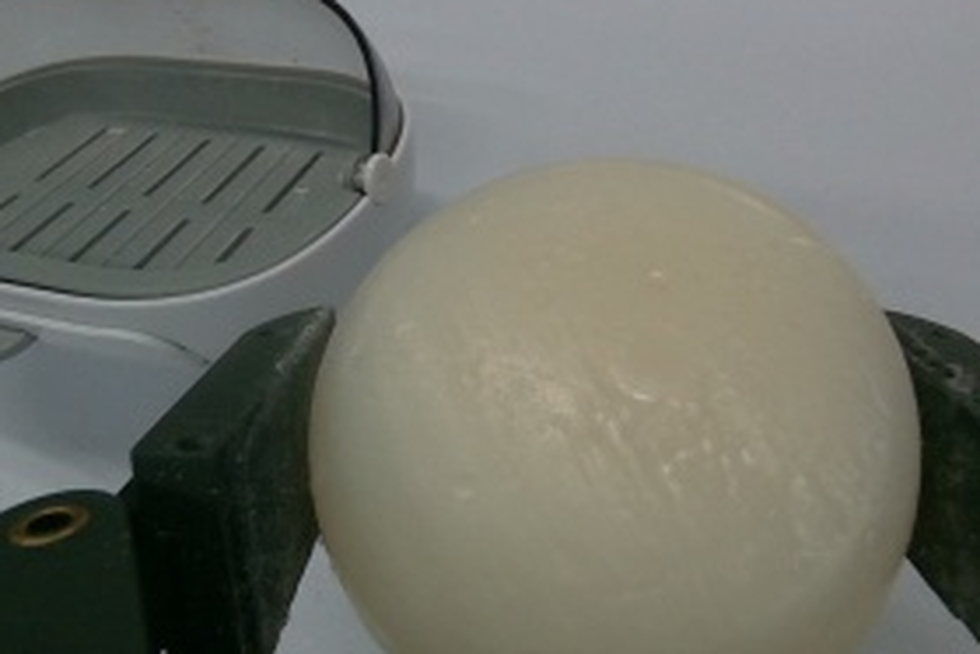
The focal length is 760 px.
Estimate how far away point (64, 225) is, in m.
0.171
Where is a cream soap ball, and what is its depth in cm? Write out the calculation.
Pixel: (614, 431)
Edge pixels: (313, 449), (915, 449)
Size in the image = 915 − 313 = 602 px
True size ≈ 6.0 cm
Distance = focal length × true size / size in the image = 760 × 6.0 / 602 = 7.6 cm
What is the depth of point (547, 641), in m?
0.065
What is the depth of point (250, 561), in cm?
6.8
